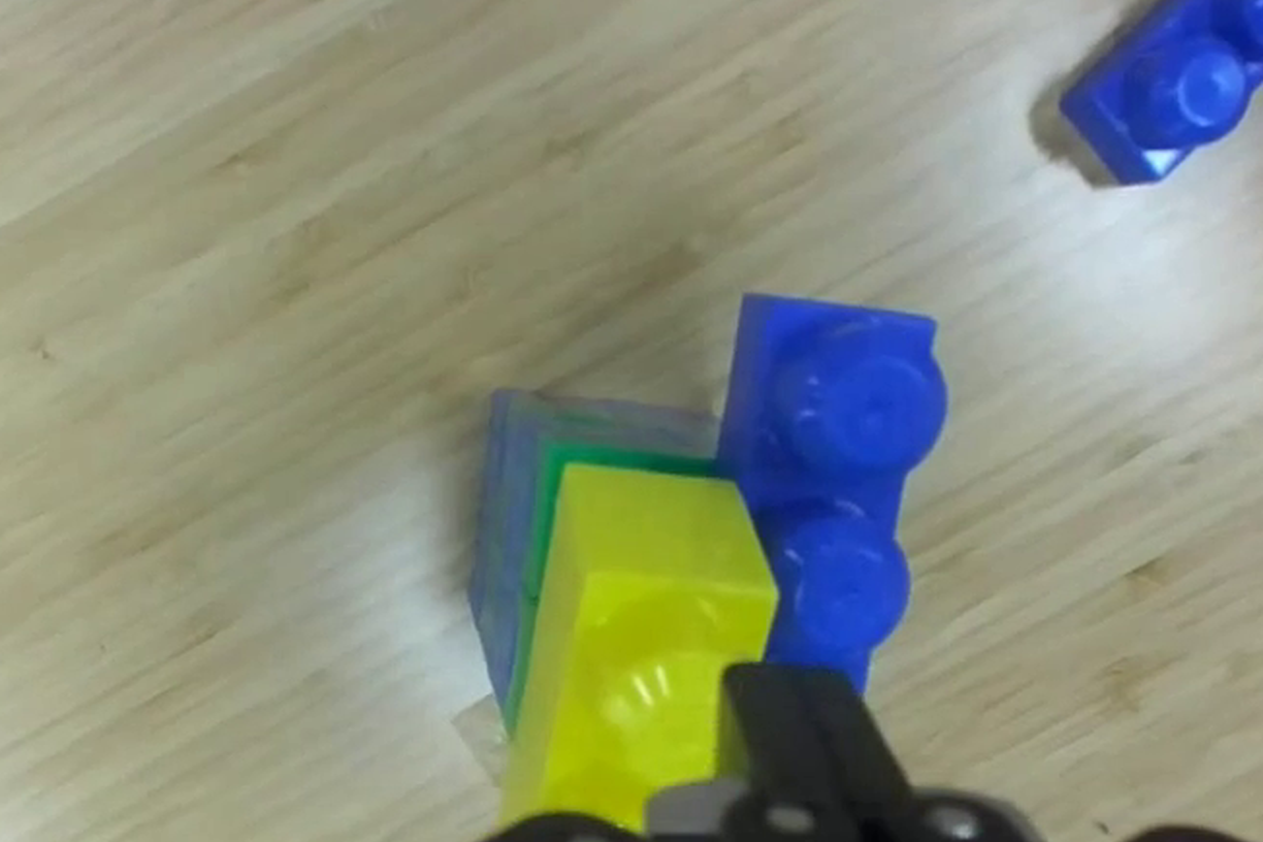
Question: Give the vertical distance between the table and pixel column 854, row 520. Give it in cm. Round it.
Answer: Pixel column 854, row 520 is 16 cm above the table.

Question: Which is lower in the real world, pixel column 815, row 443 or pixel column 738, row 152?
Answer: Of pixel column 815, row 443 and pixel column 738, row 152, pixel column 738, row 152 is lower.

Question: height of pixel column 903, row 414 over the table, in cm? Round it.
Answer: Measured up from the table, pixel column 903, row 414 is at 16 cm.

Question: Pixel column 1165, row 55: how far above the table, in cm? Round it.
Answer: Measured up from the table, pixel column 1165, row 55 is at 3 cm.

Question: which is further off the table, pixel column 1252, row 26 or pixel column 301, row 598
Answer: The one that's higher is pixel column 1252, row 26.

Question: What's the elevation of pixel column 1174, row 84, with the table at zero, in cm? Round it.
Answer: Pixel column 1174, row 84 is 4 cm above the table.

